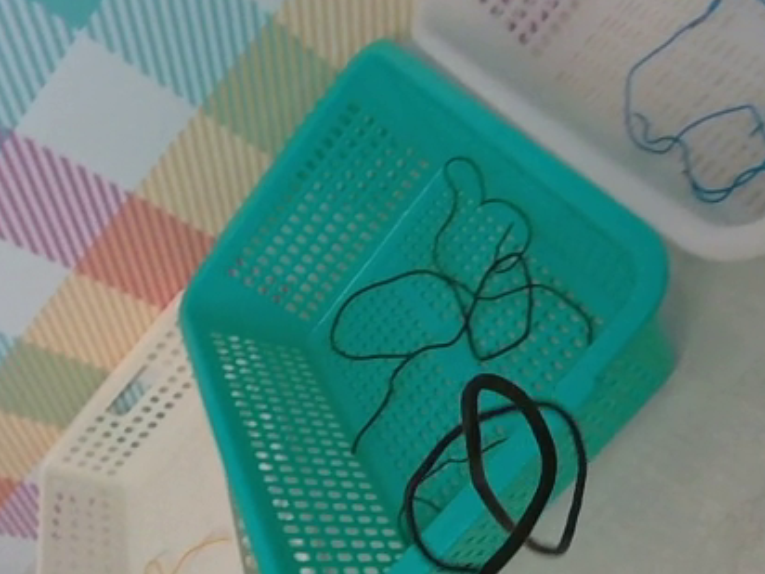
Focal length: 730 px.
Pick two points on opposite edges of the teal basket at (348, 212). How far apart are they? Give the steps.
Real size ≈ 26.2 cm
Edges: (255, 556), (553, 158)
Size in pixels = √((553 − 255)² + (556 − 158)²) = 497 px
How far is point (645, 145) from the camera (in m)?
0.451
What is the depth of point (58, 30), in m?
0.467
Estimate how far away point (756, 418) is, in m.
0.354
